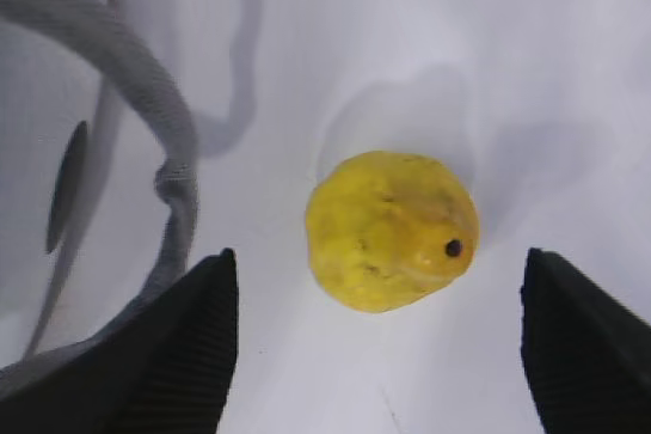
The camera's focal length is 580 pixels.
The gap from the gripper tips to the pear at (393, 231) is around 11 centimeters.
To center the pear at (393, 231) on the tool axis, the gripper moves 1 centimeter to the right and 4 centimeters down.
